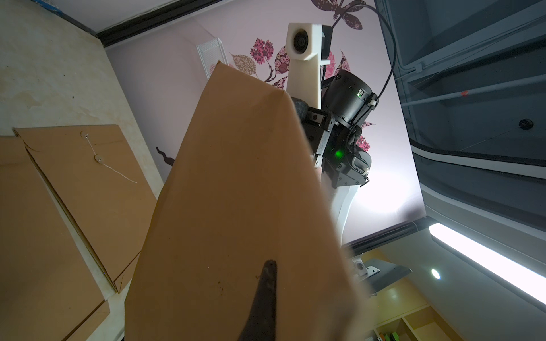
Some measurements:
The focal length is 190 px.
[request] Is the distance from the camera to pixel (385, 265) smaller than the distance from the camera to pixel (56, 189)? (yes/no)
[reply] No
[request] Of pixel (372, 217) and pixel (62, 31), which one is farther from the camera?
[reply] Pixel (372, 217)
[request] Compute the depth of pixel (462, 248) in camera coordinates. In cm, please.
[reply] 61.2 cm
